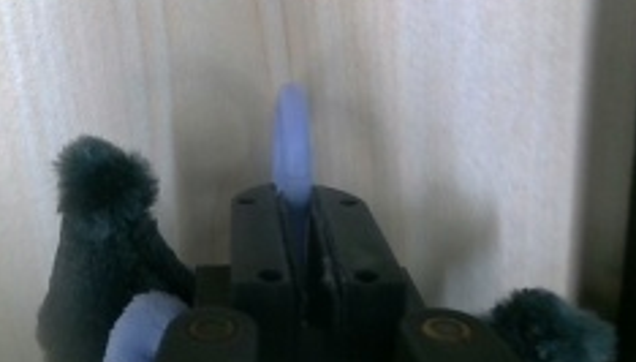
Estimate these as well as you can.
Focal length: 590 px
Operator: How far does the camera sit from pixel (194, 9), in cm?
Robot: approximately 11.9 centimeters
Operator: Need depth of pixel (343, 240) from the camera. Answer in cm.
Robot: approximately 8.7 centimeters
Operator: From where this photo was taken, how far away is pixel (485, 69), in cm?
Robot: approximately 11.9 centimeters
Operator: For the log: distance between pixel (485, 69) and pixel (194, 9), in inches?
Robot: approximately 2.3 inches
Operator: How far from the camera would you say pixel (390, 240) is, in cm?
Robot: approximately 12.9 centimeters
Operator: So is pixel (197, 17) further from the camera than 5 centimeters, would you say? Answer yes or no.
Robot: yes
